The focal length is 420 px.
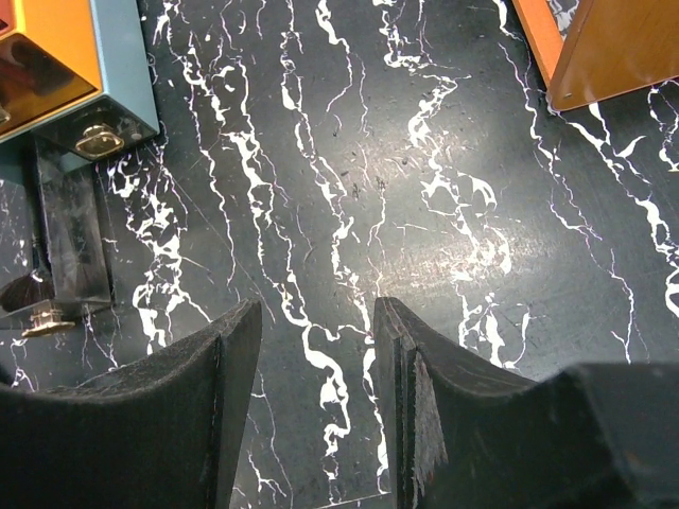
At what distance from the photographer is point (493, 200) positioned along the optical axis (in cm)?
32.1

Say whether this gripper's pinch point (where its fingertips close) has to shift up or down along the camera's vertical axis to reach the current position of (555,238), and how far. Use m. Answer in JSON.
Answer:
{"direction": "up", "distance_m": 0.032}

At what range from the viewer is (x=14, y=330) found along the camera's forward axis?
0.41 meters

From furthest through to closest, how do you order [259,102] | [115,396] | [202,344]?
[259,102] → [202,344] → [115,396]

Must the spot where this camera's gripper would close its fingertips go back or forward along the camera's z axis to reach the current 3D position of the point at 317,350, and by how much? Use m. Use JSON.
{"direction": "forward", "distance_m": 0.183}

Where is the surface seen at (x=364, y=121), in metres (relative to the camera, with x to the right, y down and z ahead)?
(0.021, -0.118, 0.360)

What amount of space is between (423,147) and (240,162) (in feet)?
0.54

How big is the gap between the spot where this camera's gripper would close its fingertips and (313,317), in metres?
0.19

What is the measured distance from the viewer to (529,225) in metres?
0.31

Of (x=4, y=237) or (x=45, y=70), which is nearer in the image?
(x=45, y=70)

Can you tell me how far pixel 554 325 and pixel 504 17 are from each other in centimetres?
25.5

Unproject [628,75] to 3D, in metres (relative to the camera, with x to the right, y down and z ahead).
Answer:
(0.203, -0.129, 0.290)

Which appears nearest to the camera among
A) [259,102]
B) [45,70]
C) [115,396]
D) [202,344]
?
[115,396]

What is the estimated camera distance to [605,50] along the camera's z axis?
25.9cm

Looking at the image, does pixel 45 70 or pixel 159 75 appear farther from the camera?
pixel 159 75

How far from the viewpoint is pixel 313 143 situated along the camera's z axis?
0.37 metres

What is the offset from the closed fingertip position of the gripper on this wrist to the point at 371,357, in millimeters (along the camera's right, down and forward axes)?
(32, 59, 171)

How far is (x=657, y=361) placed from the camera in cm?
27.8

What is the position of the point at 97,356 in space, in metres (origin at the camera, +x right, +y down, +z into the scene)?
(-0.224, 0.090, 0.381)

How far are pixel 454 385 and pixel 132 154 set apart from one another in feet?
1.43

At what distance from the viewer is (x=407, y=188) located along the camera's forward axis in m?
0.34

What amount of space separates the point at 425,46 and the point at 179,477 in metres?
0.38

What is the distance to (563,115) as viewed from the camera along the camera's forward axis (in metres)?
0.32

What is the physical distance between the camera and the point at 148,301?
14.90 inches

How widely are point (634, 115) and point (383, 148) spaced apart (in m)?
0.19

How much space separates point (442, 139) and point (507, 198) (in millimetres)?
71

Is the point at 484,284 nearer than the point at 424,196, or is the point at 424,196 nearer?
the point at 484,284
